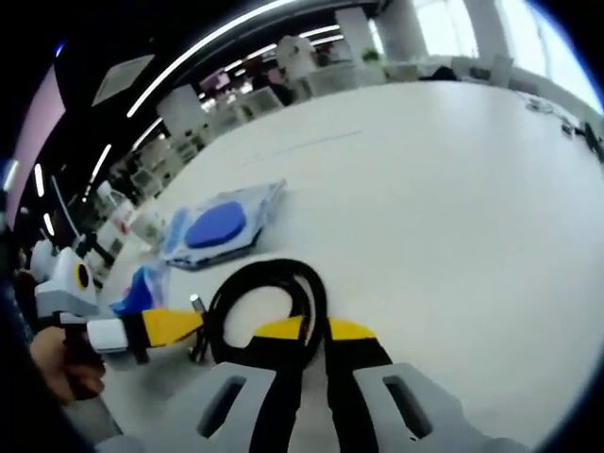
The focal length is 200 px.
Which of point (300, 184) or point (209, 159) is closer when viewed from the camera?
point (300, 184)

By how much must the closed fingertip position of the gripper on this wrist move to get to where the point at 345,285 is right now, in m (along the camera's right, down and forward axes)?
(0.015, -0.014, 0.017)

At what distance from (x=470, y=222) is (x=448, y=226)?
2.4cm

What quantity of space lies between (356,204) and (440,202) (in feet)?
0.287

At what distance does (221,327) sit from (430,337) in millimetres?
161

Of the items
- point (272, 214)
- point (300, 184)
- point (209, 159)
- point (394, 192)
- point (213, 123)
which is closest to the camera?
point (394, 192)

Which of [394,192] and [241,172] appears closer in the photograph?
[394,192]

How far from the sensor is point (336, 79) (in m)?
1.622

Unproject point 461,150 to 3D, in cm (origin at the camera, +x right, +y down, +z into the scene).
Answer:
(21.2, -11.2, 20.6)

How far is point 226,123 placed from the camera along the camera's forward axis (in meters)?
2.456

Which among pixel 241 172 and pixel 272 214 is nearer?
pixel 272 214

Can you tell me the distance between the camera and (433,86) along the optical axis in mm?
514

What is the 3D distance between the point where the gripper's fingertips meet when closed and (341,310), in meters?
0.011

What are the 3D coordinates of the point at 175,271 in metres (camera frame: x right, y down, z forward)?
(-0.193, 0.058, 0.233)

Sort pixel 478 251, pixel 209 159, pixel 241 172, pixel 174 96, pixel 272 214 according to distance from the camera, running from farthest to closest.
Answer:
pixel 174 96, pixel 209 159, pixel 241 172, pixel 272 214, pixel 478 251

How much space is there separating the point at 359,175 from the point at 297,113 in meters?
0.527

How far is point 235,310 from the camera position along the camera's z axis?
158 millimetres

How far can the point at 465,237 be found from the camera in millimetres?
131

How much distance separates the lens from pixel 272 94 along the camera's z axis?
5.824 ft

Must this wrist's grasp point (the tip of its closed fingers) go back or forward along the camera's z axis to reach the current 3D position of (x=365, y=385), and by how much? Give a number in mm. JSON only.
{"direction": "back", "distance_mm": 79}

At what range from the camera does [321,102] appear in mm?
663

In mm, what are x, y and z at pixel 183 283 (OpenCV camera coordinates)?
(-160, 67, 208)

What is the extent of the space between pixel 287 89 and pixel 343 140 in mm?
2214

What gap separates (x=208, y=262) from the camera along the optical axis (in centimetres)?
21.7

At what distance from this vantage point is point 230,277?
0.565 ft

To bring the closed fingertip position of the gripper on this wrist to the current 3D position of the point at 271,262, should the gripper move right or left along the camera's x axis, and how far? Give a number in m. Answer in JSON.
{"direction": "left", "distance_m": 0.045}

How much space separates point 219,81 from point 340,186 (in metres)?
3.536
